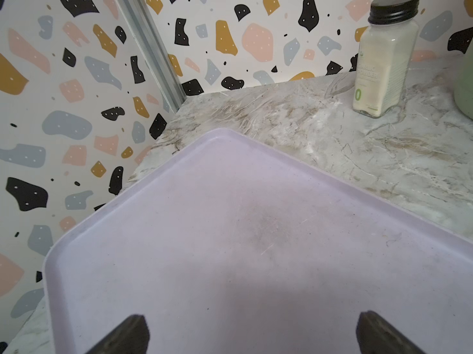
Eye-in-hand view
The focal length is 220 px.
Q: Fingertips to the lilac plastic tray located at 251,253: how far?
A) 4.1 inches B) 6.2 inches
A: A
